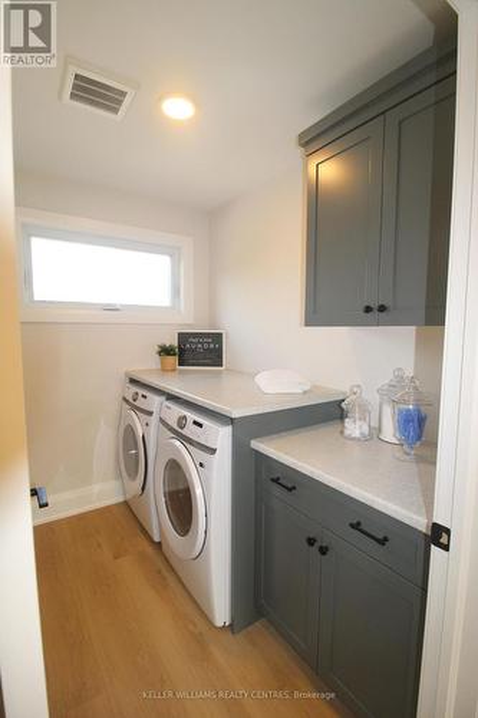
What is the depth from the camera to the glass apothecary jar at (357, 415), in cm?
148.9
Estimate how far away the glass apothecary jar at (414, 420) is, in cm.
126.2
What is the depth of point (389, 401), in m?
1.442
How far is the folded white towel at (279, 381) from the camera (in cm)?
169.6
